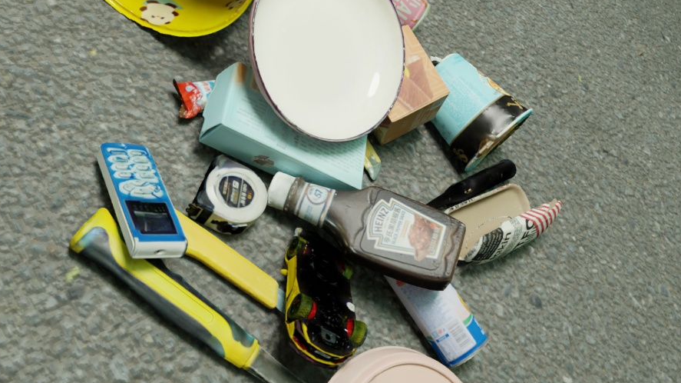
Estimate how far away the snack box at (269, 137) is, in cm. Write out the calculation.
Edge pixels: (207, 98), (364, 170)
Actual size across the view ~ 17.7 cm
Size in the image = sqrt((364 - 207)**2 + (170 - 98)**2) = 173 px
Focal length ~ 700 px
Depth = focal length * actual size / size in the image = 700 * 17.7 / 173 = 71.6 cm
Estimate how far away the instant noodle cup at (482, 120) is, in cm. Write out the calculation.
Edge pixels: (435, 61), (507, 138)
Actual size across the view ~ 13.2 cm
Size in the image = sqrt((507 - 435)**2 + (138 - 61)**2) = 105 px
Depth = focal length * actual size / size in the image = 700 * 13.2 / 105 = 88.0 cm
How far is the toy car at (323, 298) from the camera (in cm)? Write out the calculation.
Edge pixels: (300, 228), (332, 367)
Actual size across the view ~ 13.2 cm
Size in the image = sqrt((332 - 300)**2 + (367 - 228)**2) = 143 px
Depth = focal length * actual size / size in the image = 700 * 13.2 / 143 = 64.6 cm
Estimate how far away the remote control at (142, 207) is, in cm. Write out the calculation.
Edge pixels: (120, 142), (162, 258)
Actual size across the view ~ 10.7 cm
Size in the image = sqrt((162 - 120)**2 + (258 - 142)**2) = 123 px
Depth = focal length * actual size / size in the image = 700 * 10.7 / 123 = 60.9 cm
